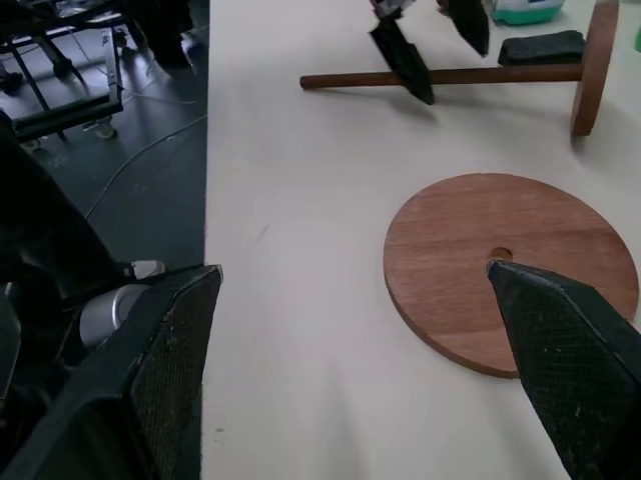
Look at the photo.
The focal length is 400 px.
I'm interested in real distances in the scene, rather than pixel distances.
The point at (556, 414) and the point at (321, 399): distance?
approximately 15.4 cm
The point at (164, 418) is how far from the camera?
approximately 6.6 cm
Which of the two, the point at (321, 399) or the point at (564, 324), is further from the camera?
the point at (321, 399)
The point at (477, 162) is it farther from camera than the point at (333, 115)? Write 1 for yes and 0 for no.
0
